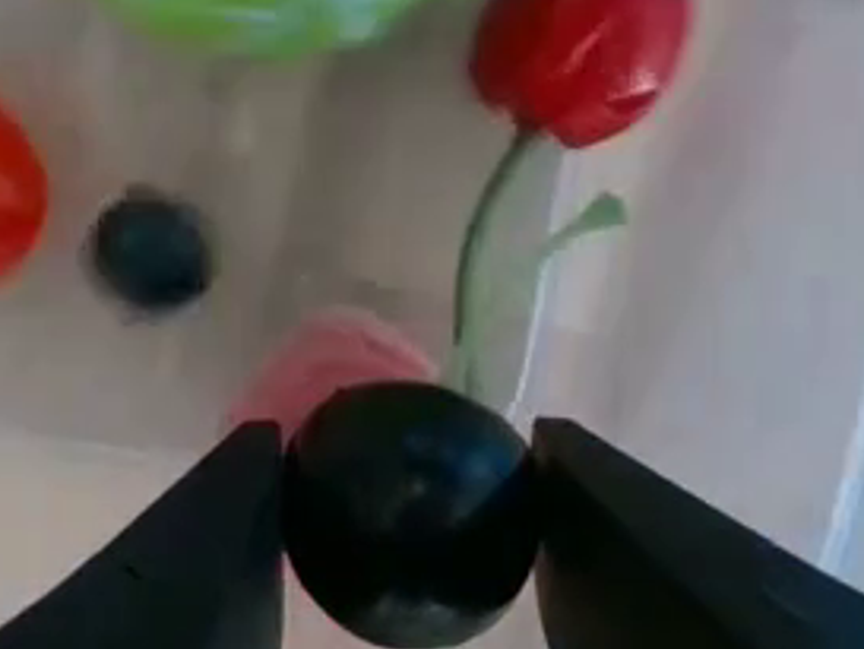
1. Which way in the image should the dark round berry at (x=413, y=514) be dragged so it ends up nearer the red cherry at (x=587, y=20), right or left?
right
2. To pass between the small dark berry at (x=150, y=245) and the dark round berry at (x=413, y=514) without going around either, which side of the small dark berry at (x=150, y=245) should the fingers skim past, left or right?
right
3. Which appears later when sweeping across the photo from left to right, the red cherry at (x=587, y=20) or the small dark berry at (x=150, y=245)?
the red cherry
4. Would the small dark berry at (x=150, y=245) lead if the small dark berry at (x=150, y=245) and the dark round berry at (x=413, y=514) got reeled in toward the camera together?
no
